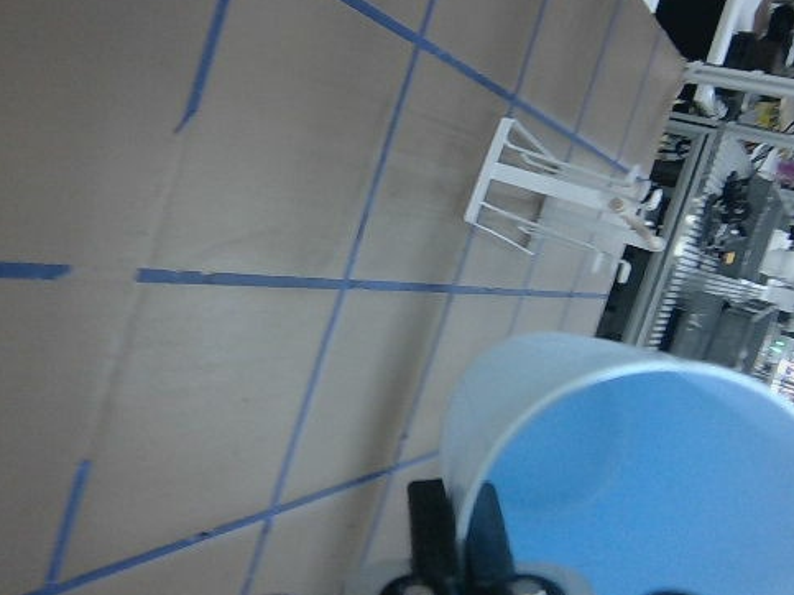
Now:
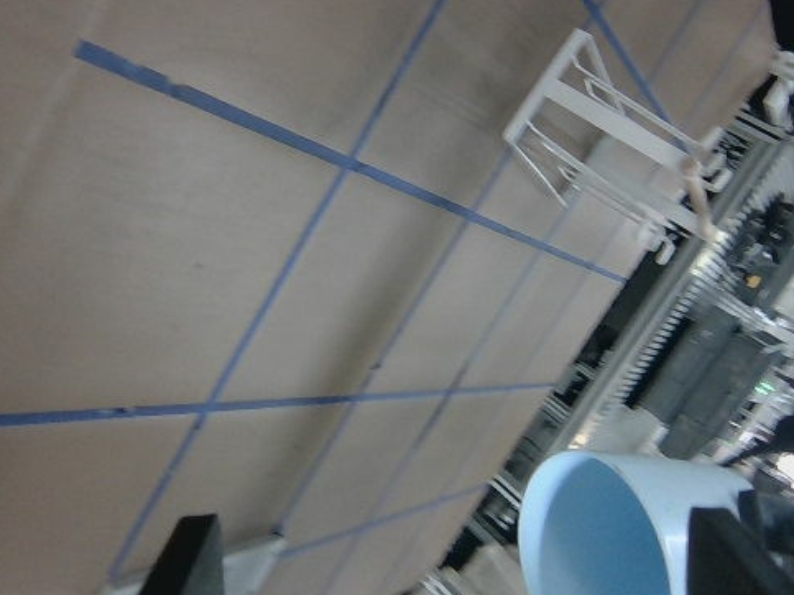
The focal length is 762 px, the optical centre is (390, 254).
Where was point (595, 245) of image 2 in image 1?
[570, 275]
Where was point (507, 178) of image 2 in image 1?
[476, 250]
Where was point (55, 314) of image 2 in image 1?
[147, 471]
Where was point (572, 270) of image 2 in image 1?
[555, 302]
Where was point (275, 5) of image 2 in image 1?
[265, 193]
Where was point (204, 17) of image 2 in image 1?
[216, 221]
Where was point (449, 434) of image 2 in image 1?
hidden
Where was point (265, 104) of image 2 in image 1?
[272, 264]
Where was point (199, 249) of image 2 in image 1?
[244, 387]
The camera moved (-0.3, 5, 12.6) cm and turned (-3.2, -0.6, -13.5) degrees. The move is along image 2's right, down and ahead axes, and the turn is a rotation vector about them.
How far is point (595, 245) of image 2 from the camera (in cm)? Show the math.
Same point in image 1: (570, 275)
Lens distortion: small
Without the rotation = (570, 275) rotated by (3.2, 0.6, 13.5) degrees = (573, 275)
Parallax in y = 275 - 245 = 30 px
Pixels from centre = 275 - 254 = 21 px
Depth = (focal length * move down - pixels from centre * move ahead) / parallax = (762 * 5 - 21 * 12.6) / 30 = (3810 - 264.6) / 30 = 3545.4 / 30 = 118.2 cm
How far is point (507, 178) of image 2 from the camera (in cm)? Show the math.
Same point in image 1: (476, 250)
Lens distortion: small
Without the rotation = (476, 250) rotated by (3.2, 0.6, 13.5) degrees = (488, 229)
Parallax in y = 229 - 178 = 51 px
Pixels from centre = 229 - 254 = -25 px
Depth = (focal length * move down - pixels from centre * move ahead) / parallax = (762 * 5 - (-25) * 12.6) / 51 = (3810 - (-315)) / 51 = 4125 / 51 = 80.9 cm
